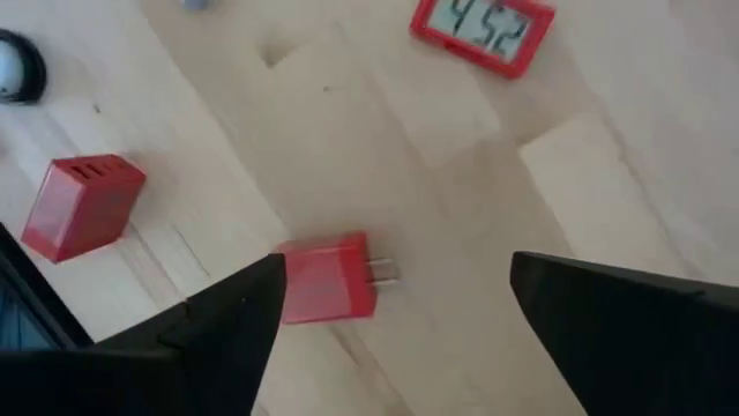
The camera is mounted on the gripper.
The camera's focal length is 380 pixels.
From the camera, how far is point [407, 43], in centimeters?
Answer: 20.3 centimeters
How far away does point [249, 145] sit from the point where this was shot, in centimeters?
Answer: 22.9 centimeters
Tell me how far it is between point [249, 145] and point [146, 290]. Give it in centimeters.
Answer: 13.4 centimeters
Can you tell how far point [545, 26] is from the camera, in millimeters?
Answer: 180 millimeters
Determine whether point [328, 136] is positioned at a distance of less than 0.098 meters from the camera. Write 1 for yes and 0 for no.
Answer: 0
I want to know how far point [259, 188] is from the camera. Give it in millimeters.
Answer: 235 millimeters
